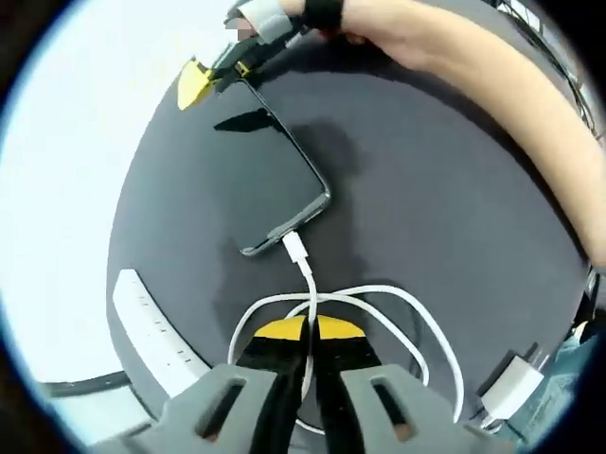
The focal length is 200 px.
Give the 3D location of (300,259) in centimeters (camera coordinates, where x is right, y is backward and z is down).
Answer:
(-0.3, -12.4, 2.0)

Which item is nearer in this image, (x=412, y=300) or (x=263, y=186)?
(x=412, y=300)

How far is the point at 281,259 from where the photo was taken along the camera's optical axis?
136 mm

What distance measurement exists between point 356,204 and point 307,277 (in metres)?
0.055

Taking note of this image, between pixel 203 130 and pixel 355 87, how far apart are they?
6.43 inches

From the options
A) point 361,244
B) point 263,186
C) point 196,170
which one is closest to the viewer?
point 361,244

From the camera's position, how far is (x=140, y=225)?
0.219 m

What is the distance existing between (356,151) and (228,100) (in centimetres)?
15.5

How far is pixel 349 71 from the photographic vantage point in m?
0.130

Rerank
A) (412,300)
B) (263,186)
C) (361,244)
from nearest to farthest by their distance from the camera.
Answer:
(412,300) < (361,244) < (263,186)

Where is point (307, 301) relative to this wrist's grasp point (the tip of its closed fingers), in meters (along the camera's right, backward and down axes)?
(0.003, -0.002, -0.002)

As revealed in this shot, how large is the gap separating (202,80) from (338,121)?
0.348 ft

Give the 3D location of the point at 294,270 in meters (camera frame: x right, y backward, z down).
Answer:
(-0.007, -0.132, 0.028)

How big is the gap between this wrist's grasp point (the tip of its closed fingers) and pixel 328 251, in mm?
40

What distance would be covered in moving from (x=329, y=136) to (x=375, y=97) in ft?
0.165

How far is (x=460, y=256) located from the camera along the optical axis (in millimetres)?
96

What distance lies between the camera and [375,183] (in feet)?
0.390

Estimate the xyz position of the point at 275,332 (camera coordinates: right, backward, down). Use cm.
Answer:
(-1.6, -9.0, 5.2)

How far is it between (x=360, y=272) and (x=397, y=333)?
1.84 inches

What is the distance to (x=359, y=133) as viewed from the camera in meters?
0.124

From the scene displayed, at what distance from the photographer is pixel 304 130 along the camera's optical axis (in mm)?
139

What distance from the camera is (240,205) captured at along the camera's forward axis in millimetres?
152

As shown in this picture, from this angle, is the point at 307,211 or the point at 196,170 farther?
the point at 196,170

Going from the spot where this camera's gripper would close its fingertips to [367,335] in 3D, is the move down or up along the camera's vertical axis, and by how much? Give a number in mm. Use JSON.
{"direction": "down", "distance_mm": 19}

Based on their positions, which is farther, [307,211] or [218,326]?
[218,326]

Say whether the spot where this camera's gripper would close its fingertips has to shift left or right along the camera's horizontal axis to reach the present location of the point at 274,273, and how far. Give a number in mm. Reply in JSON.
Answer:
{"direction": "left", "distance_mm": 20}

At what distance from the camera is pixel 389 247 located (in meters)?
0.113
